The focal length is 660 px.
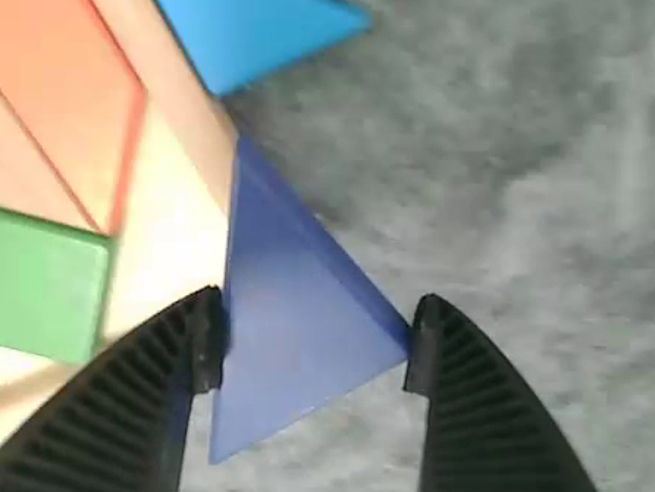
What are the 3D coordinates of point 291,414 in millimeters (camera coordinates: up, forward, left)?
(-32, 127, 7)

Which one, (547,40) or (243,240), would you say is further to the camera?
(547,40)

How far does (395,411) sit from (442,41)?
9.7cm

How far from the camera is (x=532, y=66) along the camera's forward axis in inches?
5.39

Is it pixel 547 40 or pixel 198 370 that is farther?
pixel 547 40

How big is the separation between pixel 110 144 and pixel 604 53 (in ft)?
0.342

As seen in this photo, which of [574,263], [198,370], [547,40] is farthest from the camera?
[574,263]

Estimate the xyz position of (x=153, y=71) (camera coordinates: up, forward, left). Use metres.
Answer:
(0.036, 0.133, 0.036)

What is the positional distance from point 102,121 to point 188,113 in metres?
0.019

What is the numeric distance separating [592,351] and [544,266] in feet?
0.093

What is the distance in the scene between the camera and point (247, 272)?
11.5 centimetres

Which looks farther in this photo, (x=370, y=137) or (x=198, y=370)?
(x=370, y=137)

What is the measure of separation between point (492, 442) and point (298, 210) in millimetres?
46

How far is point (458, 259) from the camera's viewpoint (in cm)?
15.8

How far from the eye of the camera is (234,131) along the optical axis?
143mm

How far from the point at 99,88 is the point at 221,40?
2.8cm

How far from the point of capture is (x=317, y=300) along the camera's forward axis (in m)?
0.116

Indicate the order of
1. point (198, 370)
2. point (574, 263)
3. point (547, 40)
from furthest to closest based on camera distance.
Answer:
1. point (574, 263)
2. point (547, 40)
3. point (198, 370)

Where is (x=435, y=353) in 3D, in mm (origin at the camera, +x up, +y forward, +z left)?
(-18, 114, -18)

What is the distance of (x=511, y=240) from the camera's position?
0.510ft

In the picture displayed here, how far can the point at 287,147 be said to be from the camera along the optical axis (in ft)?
0.476

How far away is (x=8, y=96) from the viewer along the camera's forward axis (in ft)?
0.443

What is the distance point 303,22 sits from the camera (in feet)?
0.419
